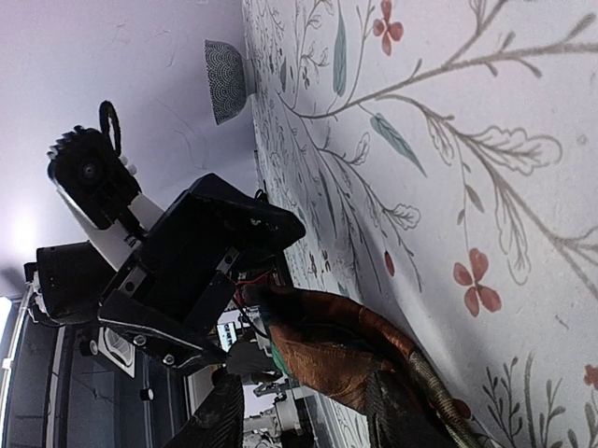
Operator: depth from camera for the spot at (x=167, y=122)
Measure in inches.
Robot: 21.1 inches
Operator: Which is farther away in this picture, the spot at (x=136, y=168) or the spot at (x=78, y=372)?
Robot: The spot at (x=78, y=372)
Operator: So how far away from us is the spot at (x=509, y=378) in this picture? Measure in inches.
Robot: 1.8 inches
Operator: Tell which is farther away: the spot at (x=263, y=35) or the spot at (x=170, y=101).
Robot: The spot at (x=170, y=101)
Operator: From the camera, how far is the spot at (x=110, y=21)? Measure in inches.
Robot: 15.2 inches
